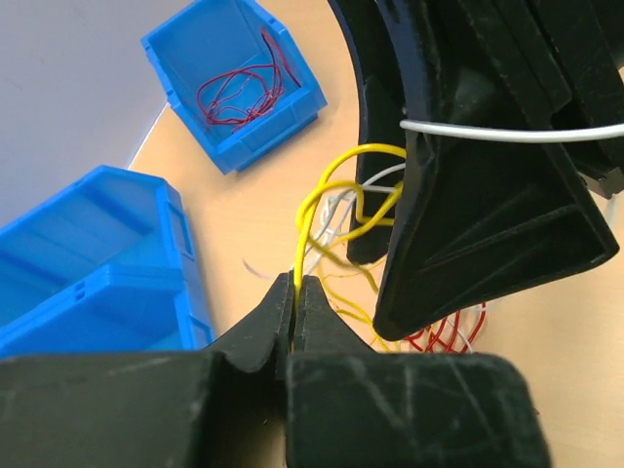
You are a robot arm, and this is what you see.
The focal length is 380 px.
1. For the spot at pixel [481, 266] and the spot at pixel [440, 142], whose distance to the camera is larger?
The spot at pixel [481, 266].
2. So how far away from us is the spot at pixel [9, 186] in this picture? (in millimeters)
458 millimetres.
3. Tell which is farther away: the spot at pixel [516, 49] or the spot at pixel [514, 331].
The spot at pixel [514, 331].
